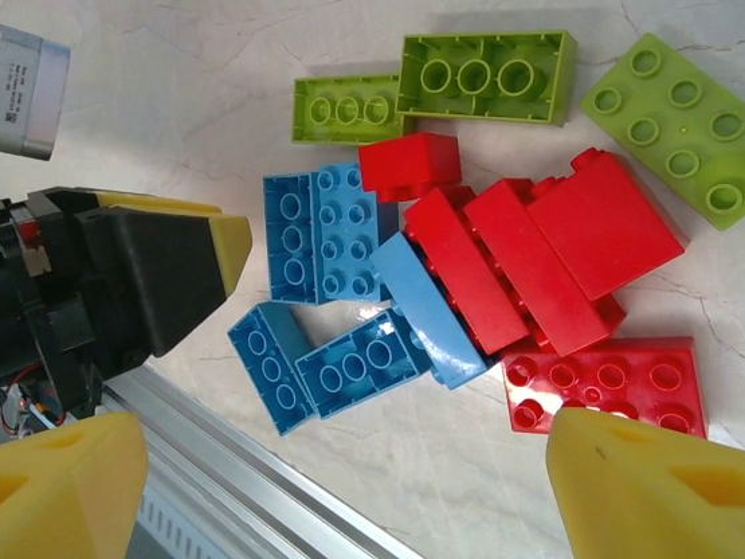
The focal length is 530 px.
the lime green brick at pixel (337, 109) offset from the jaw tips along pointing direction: 0.18 meters
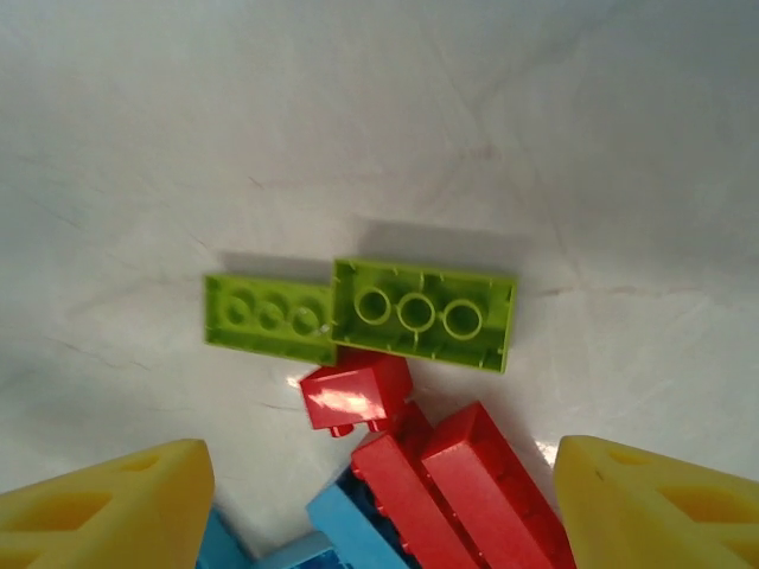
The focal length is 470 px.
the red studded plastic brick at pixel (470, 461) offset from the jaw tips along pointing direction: 0.04 meters
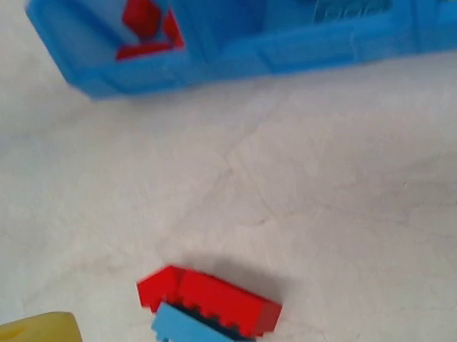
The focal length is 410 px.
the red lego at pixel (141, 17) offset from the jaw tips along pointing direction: 0.38 meters
